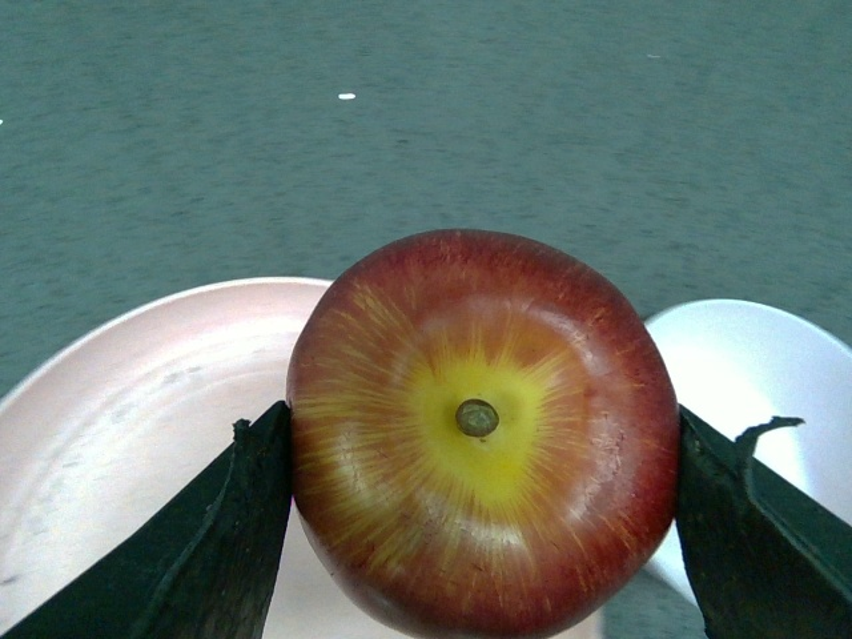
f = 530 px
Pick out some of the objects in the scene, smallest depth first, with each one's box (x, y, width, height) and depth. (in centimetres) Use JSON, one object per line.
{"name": "pink plate", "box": [0, 278, 403, 361], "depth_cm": 19.9}
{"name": "white bowl", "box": [647, 300, 205, 303], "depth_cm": 22.2}

